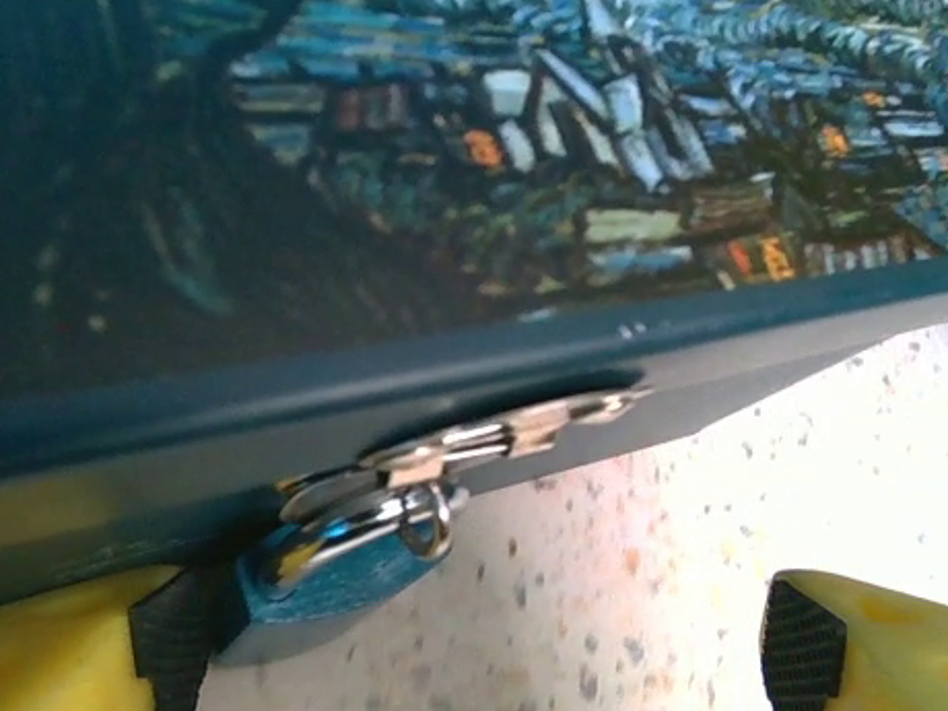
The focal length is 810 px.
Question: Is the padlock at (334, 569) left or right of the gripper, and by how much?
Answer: I'd say 1.5 centimeters left.

